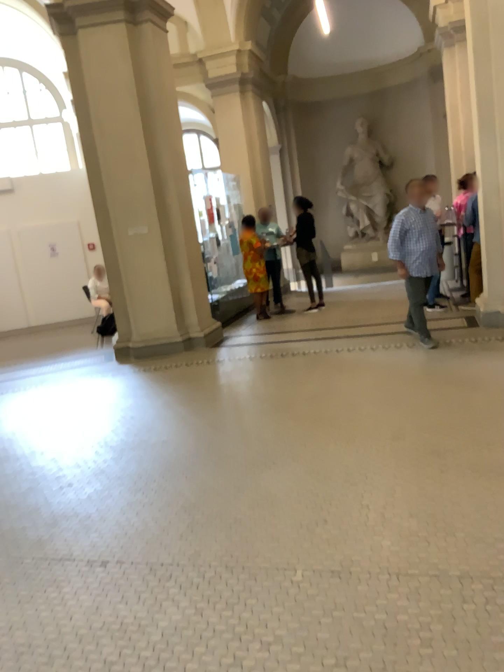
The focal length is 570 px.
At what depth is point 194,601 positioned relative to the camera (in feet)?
7.58

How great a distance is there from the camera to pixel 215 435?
415 cm

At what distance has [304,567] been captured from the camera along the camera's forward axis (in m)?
2.43

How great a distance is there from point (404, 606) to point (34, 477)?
266cm

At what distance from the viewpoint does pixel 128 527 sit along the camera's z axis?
2.99 meters

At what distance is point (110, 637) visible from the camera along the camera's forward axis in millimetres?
2168

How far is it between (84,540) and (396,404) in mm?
2429

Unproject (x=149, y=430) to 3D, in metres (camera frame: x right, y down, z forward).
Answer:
(-0.81, 0.76, 4.43)

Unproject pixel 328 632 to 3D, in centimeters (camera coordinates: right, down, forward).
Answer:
(27, 107, 203)

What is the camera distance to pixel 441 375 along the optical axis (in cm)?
476

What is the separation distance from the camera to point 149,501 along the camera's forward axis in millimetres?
3252

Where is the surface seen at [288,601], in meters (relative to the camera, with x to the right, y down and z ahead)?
(0.14, 1.05, 2.22)

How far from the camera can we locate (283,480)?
10.8 feet

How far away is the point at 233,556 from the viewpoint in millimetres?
2578

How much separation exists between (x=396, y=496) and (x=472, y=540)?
1.68ft

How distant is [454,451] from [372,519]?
2.91 ft
